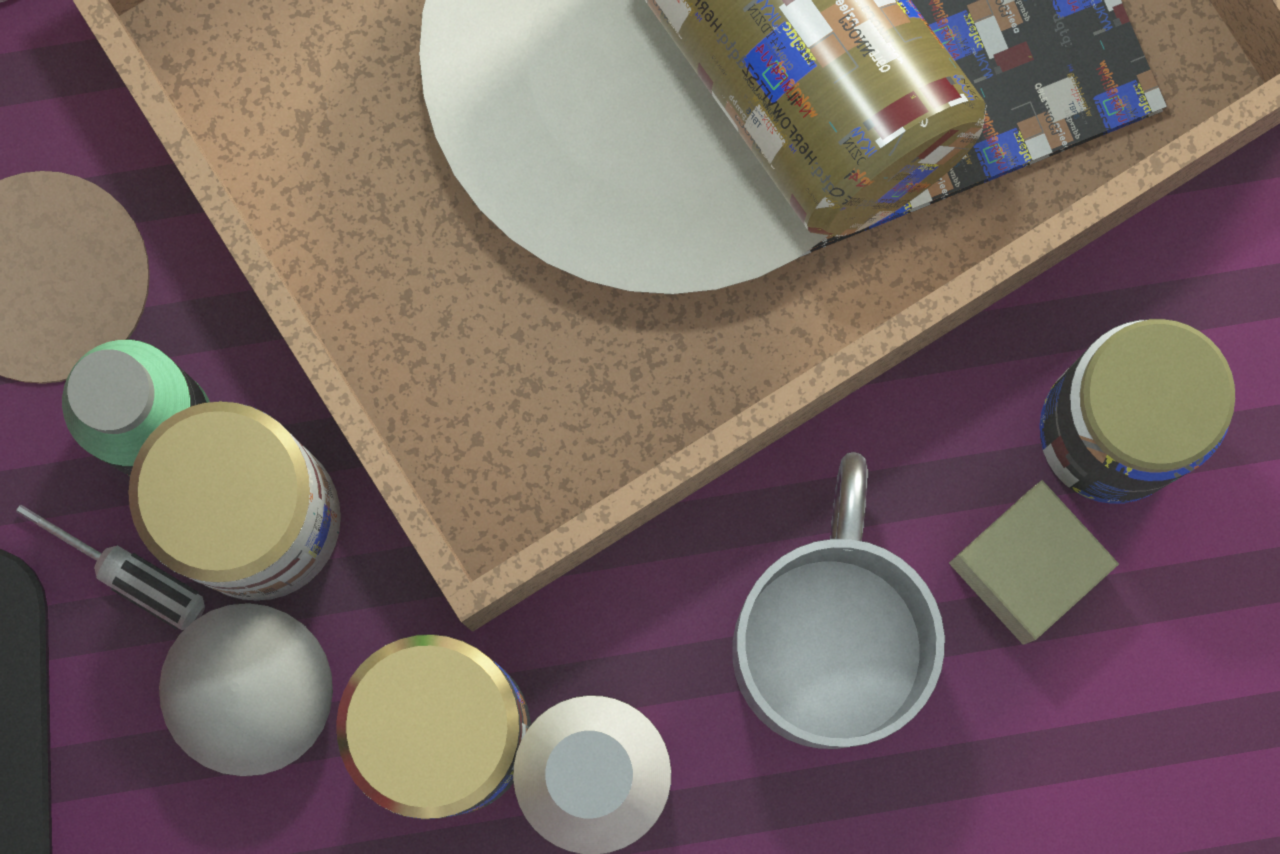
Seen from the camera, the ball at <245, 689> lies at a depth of 1.20 m.
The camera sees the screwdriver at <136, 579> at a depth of 1.25 m.
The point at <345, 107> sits 1.29 m from the camera.
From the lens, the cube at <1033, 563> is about 1.22 m away.
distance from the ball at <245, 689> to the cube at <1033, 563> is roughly 0.31 m
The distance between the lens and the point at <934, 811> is 1.26 m.
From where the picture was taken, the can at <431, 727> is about 1.14 m away.
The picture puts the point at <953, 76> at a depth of 1.19 m.
